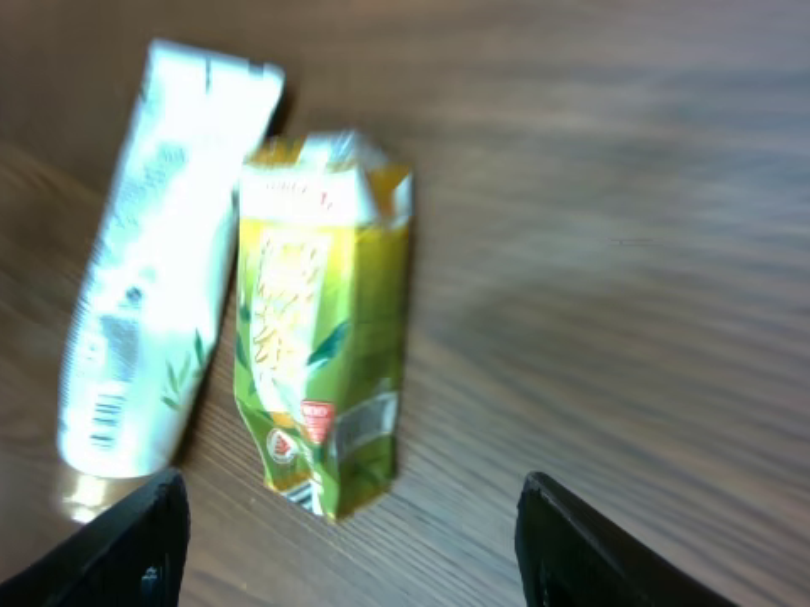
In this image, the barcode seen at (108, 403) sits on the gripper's left.
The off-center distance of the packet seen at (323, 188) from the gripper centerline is 1.0 cm left.
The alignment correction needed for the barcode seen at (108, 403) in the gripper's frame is 10.6 cm left and 6.9 cm down.
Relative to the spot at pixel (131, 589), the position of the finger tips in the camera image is higher.
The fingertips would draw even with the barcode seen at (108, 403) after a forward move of 12.6 cm.
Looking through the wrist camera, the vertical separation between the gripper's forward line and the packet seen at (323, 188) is 2.9 cm up.
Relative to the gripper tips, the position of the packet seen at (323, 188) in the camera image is higher.
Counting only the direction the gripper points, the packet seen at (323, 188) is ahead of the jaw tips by 11.4 cm.
